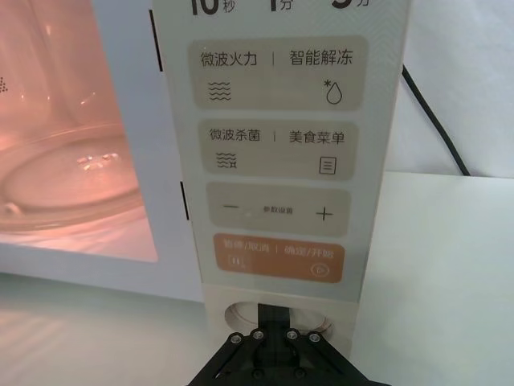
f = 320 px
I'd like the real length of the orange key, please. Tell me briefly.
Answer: 59 millimetres, roughly.
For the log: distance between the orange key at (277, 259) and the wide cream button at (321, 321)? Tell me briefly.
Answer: Best guess: 45 millimetres.
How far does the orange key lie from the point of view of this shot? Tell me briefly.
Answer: Somewhere near 144 millimetres.
